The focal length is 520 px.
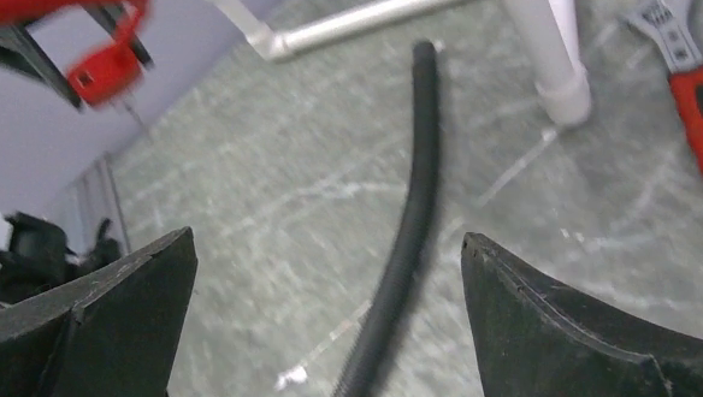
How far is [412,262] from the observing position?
1.388 feet

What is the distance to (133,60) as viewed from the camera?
25.9 cm

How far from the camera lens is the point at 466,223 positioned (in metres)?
0.432

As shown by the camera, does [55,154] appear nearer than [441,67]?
No

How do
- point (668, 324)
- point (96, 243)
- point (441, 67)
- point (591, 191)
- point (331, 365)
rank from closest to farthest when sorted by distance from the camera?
point (668, 324), point (591, 191), point (331, 365), point (441, 67), point (96, 243)

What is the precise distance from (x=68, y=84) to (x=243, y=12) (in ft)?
1.400

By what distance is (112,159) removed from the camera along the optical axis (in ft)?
2.702

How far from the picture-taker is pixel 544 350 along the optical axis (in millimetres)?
86

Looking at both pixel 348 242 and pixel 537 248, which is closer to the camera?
pixel 537 248

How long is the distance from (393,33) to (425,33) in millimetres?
47

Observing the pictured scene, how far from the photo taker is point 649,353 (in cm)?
6.6

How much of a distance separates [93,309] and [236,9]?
60.9 cm

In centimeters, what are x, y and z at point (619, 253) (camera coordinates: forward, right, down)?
(35.9, 18.3, 3.7)

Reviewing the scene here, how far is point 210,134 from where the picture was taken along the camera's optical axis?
69.6cm

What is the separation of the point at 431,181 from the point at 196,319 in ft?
0.917

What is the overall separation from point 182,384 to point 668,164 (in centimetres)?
45.6

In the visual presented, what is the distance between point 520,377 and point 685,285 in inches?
11.53

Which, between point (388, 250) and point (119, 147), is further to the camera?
point (119, 147)

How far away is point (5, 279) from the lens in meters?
0.501

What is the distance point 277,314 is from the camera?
0.486 m

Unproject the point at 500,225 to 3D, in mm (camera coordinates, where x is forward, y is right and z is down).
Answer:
(414, 117, 21)

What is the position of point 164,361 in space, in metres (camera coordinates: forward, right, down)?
(0.125, -0.045, 0.039)

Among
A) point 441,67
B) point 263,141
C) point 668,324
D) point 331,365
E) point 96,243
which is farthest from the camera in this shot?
point 96,243
